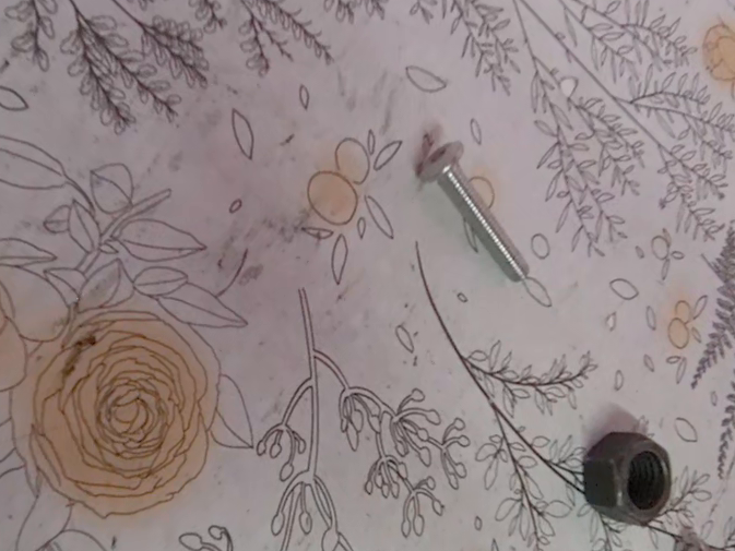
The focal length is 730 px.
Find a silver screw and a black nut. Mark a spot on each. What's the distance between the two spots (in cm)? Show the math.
Silver screw: at (438, 170), depth ≈ 17.3 cm
Black nut: at (627, 475), depth ≈ 19.0 cm
Difference in the image plane ≈ 8.7 cm
Depth difference = 19.0 − 17.3 = 1.7 cm
Straight-line distance = √(difference in the image plane² + depth difference²) = √(8.7² + 1.7²) = 8.9 cm
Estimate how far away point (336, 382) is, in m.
0.168
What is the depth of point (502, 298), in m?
0.189
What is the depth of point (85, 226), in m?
0.146
